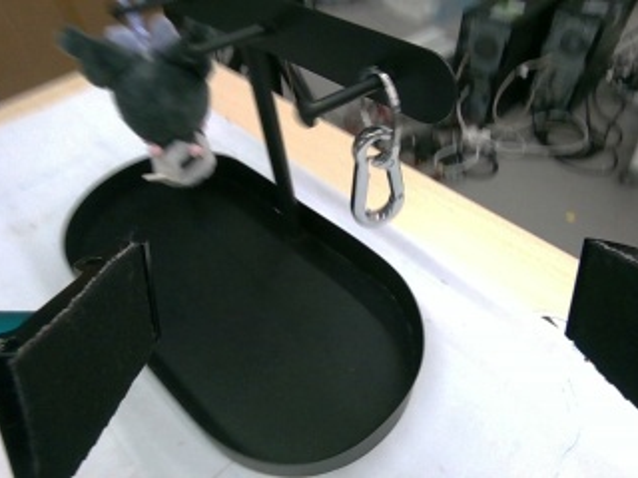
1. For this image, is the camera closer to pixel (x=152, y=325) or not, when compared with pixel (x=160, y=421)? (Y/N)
Y
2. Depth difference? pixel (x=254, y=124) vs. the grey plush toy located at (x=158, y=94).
209 mm
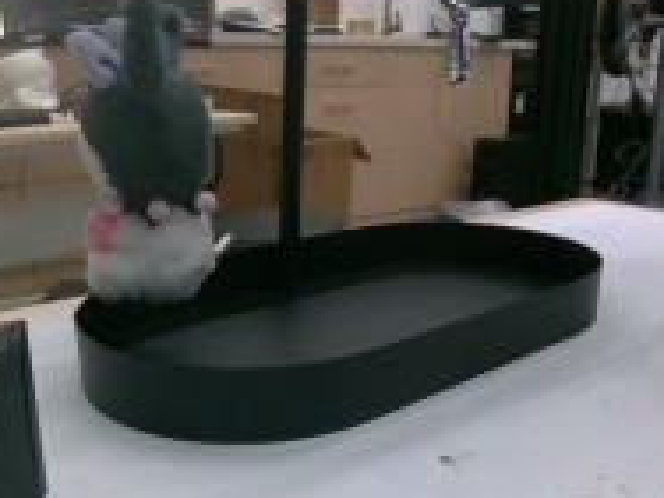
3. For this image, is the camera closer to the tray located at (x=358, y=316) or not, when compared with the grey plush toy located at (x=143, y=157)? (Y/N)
N
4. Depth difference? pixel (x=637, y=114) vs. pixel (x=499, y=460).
3812 mm
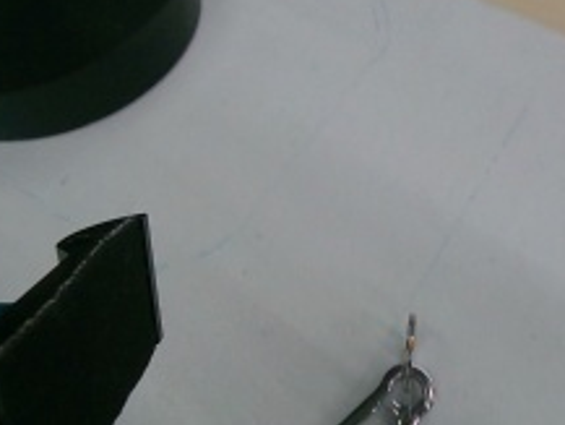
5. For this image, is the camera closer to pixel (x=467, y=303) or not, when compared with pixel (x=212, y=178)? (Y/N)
Y
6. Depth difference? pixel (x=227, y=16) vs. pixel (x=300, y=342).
83 mm
